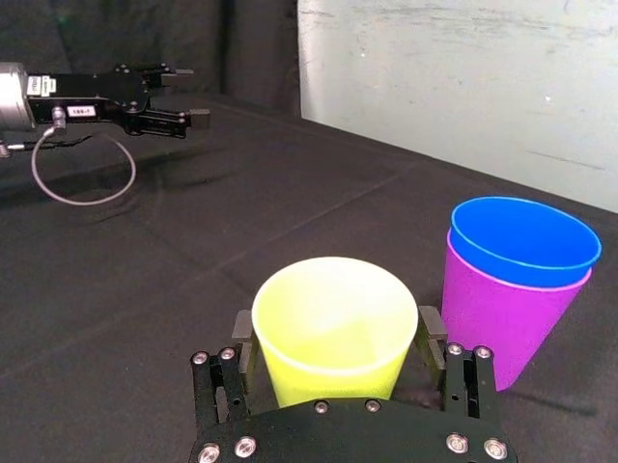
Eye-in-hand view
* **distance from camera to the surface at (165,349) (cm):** 23.3
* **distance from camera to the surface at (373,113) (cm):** 88.1
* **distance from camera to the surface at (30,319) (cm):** 25.5
